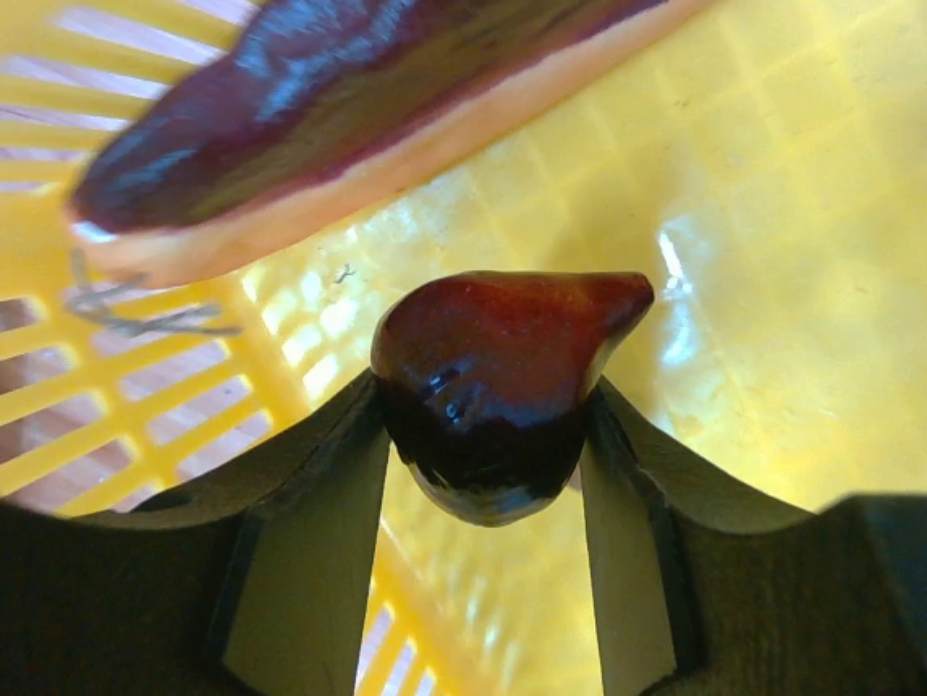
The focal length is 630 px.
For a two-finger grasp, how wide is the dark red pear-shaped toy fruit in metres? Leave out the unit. 0.045
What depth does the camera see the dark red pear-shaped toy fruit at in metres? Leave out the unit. 0.117
